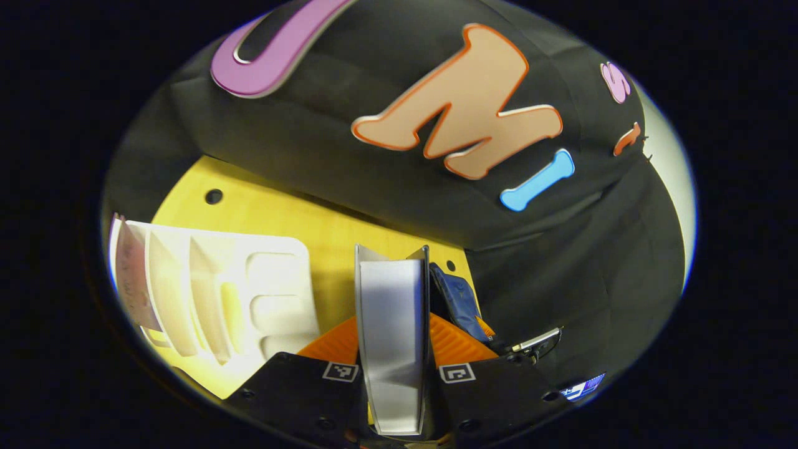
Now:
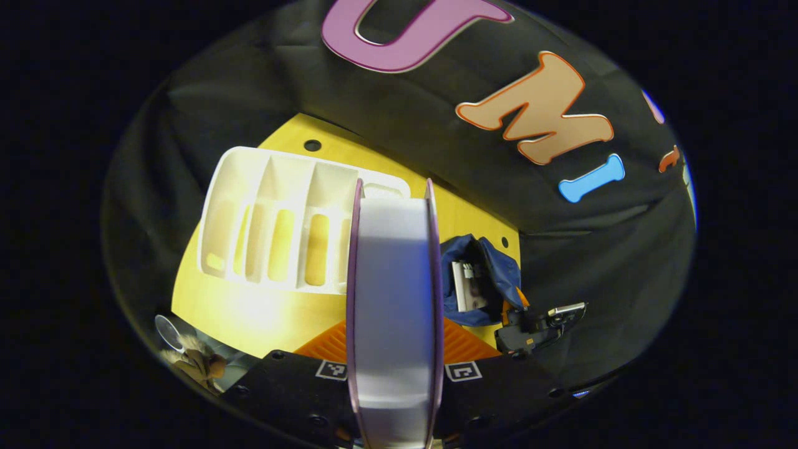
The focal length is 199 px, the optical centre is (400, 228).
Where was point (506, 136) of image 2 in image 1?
[427, 153]
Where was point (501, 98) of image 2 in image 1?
[411, 103]
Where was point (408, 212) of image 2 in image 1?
moved
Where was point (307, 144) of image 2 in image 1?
[208, 196]
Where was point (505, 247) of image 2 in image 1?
[452, 270]
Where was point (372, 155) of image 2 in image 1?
[279, 198]
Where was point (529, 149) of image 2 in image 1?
[459, 164]
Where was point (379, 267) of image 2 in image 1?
moved
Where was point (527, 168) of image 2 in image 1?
[459, 185]
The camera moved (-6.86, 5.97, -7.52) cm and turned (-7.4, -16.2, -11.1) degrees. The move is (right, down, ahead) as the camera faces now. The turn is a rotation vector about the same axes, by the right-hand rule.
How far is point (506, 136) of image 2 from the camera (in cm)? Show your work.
Match in image 1: (427, 153)
Lens distortion: too large to triangulate
Depth by eye: about 33.9 cm
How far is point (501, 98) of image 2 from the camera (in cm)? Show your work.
Match in image 1: (411, 103)
Lens distortion: too large to triangulate
Depth by eye: about 25.0 cm
